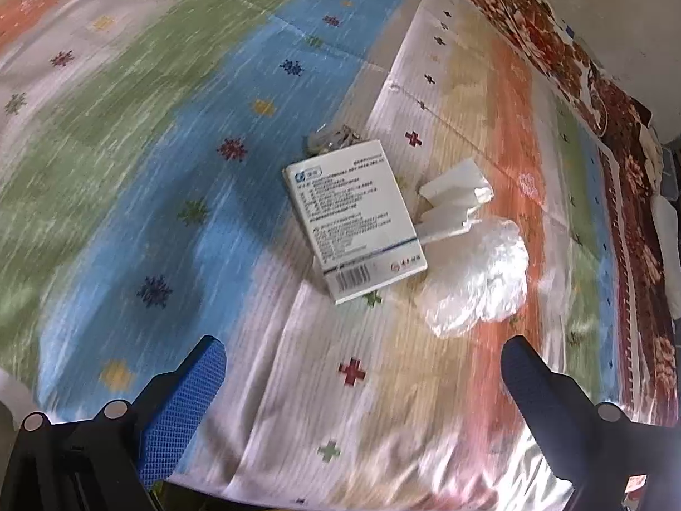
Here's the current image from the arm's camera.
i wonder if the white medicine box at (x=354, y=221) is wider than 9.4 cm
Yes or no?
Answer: no
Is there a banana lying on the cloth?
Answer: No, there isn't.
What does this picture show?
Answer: It shows a gripper over a striped cloth that holds a printed white box, a piece of white paper and crumpled clear plastic.
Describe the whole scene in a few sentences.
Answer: A small white box with printed text and a barcode lies on a colorful striped cloth, next to a crumpled clear plastic bag and a folded piece of white paper. The cloth has green, blue, white, yellow and orange stripes with small star and cross motifs. Two dark gripper fingers reach in from the lower left and lower right, and a dark red patterned fabric is visible at the upper right.
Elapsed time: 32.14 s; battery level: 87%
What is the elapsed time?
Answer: 32.14 s
